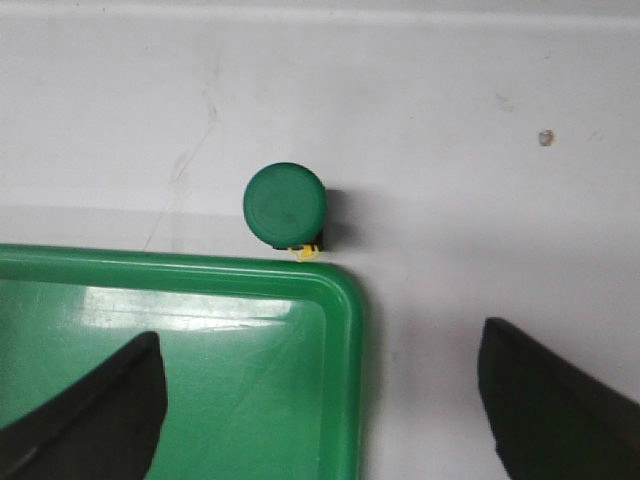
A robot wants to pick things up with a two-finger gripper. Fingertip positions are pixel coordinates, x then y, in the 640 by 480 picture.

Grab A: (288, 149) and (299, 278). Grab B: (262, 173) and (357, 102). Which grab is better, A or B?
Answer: A

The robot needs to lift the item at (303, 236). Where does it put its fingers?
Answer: [[243, 248], [339, 176]]

